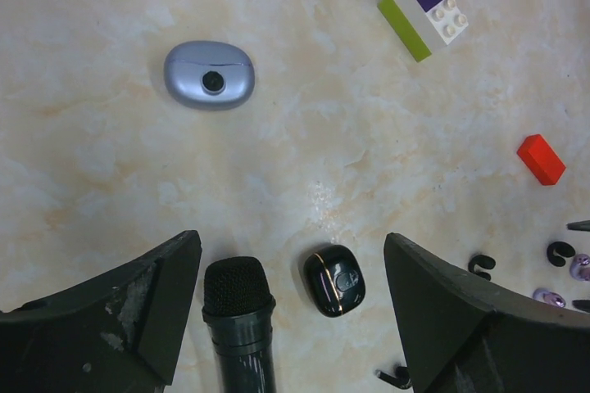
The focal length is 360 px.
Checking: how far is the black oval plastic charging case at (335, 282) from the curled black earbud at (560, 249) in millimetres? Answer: Roughly 269mm.
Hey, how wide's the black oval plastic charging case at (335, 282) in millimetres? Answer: Roughly 42mm.
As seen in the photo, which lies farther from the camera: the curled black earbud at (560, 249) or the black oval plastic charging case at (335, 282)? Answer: The curled black earbud.
